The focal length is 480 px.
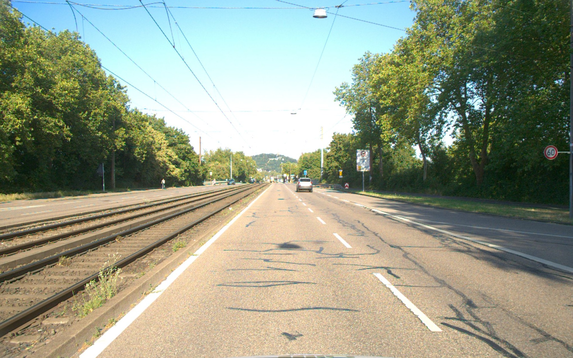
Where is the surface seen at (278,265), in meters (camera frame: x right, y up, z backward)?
(-0.23, -1.54, -8.66)

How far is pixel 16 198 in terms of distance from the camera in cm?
4064

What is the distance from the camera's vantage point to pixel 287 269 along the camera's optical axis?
27.1 ft

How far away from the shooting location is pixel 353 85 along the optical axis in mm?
64121

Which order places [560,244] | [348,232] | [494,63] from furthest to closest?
[494,63] → [348,232] → [560,244]

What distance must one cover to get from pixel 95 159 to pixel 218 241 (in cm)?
5136

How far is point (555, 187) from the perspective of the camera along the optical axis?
3105cm

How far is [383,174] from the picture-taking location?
63248 millimetres

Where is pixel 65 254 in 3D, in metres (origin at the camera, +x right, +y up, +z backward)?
(-4.60, -1.52, -9.82)

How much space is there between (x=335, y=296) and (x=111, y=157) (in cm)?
6342

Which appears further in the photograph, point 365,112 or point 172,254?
point 365,112

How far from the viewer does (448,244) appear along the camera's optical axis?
12.0 metres

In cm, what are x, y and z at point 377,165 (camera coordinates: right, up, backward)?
(1426, 173, -7938)

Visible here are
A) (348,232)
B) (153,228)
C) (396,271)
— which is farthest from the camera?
(153,228)

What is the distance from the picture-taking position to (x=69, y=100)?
4422cm

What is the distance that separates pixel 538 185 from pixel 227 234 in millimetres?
27035

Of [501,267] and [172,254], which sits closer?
[501,267]

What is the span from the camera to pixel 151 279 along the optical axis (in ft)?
22.5

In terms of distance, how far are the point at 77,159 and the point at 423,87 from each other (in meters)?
38.9

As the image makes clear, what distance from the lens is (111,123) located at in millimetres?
67025

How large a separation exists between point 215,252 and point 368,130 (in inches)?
2123

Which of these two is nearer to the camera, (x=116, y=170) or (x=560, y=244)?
(x=560, y=244)

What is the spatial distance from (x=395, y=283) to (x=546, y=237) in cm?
822
